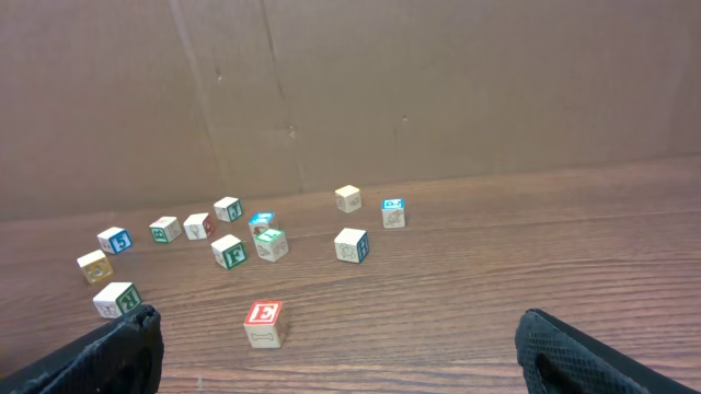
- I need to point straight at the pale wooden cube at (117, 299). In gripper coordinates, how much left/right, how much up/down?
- To line the gripper up with the pale wooden cube at (117, 299) in its own frame, it should move 256 millimetres left and 196 millimetres down.
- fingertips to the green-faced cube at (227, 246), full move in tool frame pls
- The fingertips will meet the green-faced cube at (227, 246) after a gripper-frame move of 157 millimetres left, 178 millimetres down and 315 millimetres forward.
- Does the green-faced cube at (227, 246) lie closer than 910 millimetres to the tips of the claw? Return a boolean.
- true
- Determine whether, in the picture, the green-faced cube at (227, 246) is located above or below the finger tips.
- In the picture, the green-faced cube at (227, 246) is above the finger tips.
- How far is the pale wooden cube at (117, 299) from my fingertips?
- The Euclidean distance from the gripper fingertips to the pale wooden cube at (117, 299) is 398 millimetres.
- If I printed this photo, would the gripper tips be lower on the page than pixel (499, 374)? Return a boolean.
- False.
